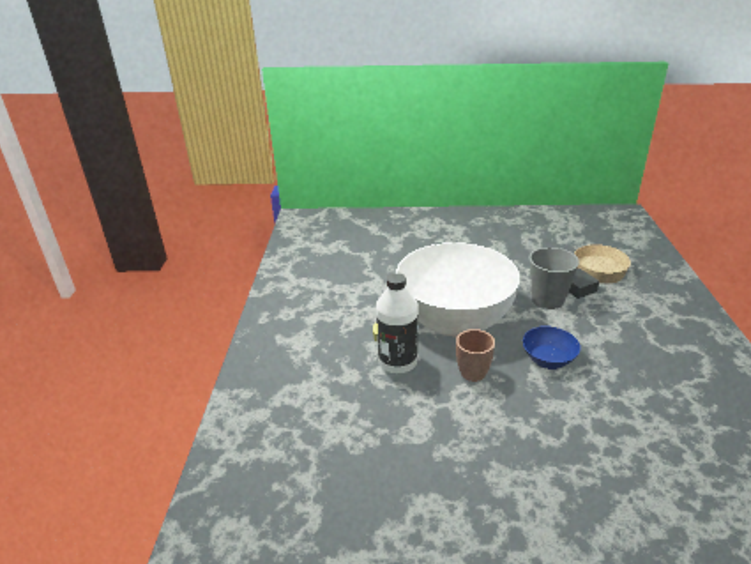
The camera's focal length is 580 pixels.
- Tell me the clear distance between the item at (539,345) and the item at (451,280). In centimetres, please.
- 4.8 centimetres
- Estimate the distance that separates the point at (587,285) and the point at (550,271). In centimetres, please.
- 12.4 centimetres
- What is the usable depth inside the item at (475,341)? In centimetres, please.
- 6.0 centimetres
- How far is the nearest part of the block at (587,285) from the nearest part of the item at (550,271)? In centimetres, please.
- 1.7 centimetres
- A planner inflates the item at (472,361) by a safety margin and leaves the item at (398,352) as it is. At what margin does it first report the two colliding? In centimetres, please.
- 6.5 centimetres
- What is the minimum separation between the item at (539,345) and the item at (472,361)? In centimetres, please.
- 6.1 centimetres
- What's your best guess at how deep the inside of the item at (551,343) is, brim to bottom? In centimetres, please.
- 2.8 centimetres
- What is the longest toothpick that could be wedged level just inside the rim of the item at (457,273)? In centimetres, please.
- 21.3 centimetres
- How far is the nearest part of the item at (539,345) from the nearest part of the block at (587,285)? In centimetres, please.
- 14.9 centimetres
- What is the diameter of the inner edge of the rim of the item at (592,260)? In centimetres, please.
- 10.9 centimetres
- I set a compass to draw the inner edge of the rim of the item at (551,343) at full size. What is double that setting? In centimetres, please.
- 9.2 centimetres
